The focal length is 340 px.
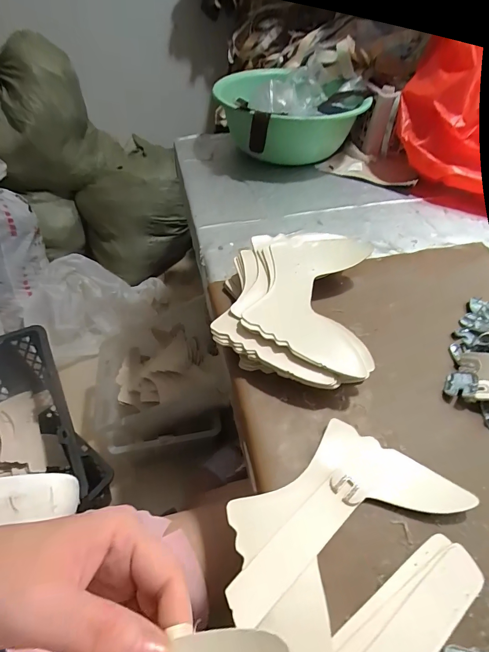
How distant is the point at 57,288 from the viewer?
1206mm

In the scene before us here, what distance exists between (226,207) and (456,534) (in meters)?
0.549

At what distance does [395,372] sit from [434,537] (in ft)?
0.547

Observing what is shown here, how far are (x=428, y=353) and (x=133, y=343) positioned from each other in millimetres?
806

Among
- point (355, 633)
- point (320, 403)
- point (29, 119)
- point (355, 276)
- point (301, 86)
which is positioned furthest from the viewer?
point (29, 119)

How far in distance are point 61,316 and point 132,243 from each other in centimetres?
38.5

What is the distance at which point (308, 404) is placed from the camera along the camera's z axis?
37.0 cm

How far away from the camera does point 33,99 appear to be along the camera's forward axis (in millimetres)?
1135

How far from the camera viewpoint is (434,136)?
0.624 metres

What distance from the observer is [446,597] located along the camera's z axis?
0.261 m

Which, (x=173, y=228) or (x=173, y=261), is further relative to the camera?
(x=173, y=261)

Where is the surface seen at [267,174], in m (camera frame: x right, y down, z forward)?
(0.046, -0.307, 0.694)

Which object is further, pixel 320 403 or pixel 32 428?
pixel 32 428

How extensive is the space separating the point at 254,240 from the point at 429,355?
0.264m

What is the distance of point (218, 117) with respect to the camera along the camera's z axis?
92.7 cm

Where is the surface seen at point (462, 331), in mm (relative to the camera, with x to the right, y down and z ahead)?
(280, 7, 438)

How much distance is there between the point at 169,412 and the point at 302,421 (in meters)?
0.574

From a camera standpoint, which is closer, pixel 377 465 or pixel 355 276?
pixel 377 465

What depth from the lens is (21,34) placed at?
1013 mm

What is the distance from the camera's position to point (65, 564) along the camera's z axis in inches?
6.28

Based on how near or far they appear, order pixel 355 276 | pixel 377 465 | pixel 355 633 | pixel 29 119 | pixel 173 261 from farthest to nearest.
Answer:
pixel 173 261 > pixel 29 119 > pixel 355 276 > pixel 377 465 > pixel 355 633

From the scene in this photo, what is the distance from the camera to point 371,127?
0.748 m

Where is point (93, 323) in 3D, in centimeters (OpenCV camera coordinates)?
(-56.5, -0.9, 127.3)
